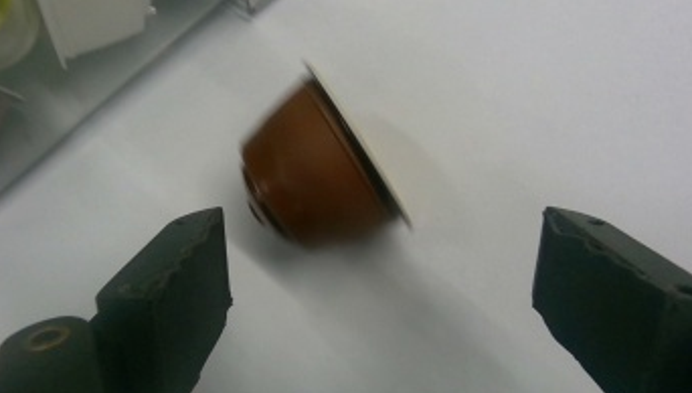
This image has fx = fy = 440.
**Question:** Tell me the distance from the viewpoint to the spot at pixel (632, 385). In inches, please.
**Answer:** Roughly 2.7 in from the viewpoint.

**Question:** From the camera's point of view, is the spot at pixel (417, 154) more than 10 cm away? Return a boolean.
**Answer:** True

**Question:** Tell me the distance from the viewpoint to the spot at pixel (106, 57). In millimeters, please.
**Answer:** 158 mm.

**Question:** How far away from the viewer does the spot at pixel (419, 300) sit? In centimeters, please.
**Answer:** Roughly 13.6 cm.

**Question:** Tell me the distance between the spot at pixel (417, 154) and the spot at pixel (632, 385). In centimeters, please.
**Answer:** Approximately 9.9 cm.

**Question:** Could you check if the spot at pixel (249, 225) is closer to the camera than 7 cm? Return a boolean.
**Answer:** False

